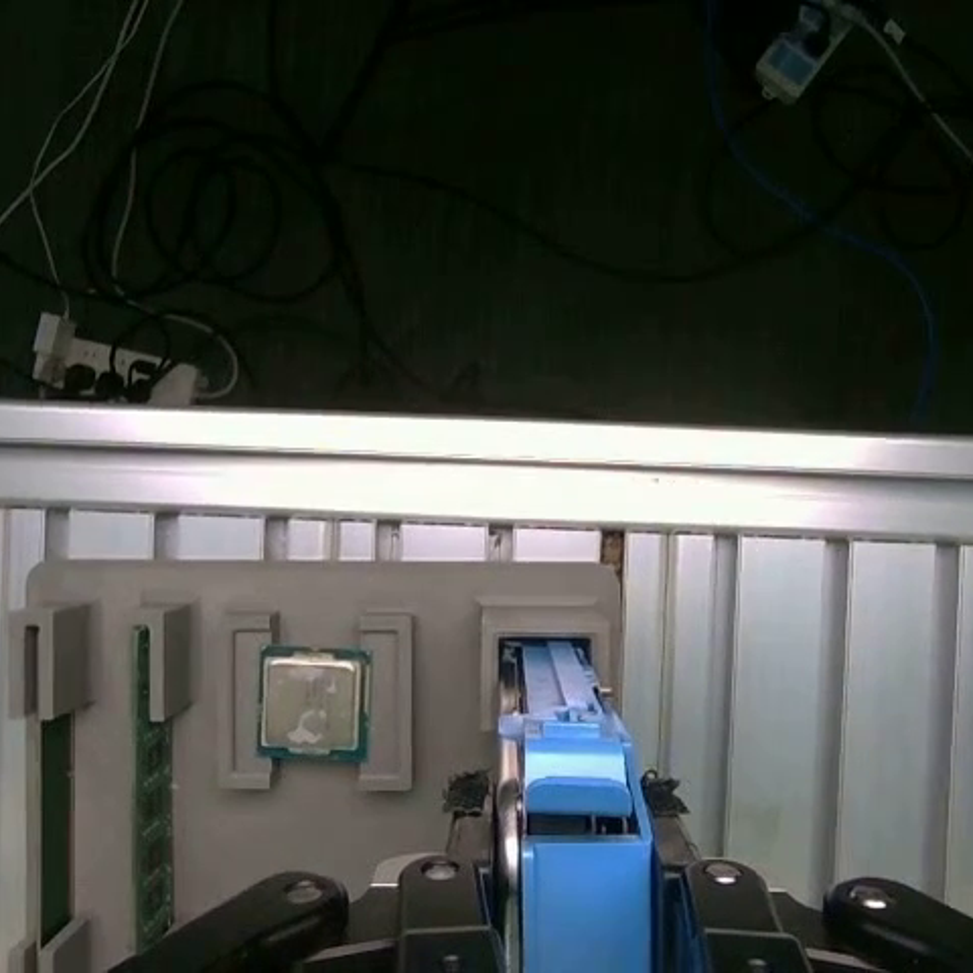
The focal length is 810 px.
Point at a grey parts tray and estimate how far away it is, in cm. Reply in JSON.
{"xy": [256, 819], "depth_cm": 27.4}
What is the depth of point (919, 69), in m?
1.082
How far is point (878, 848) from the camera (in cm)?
28.2
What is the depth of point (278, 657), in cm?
26.4
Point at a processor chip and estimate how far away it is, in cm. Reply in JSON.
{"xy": [315, 688], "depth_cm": 26.3}
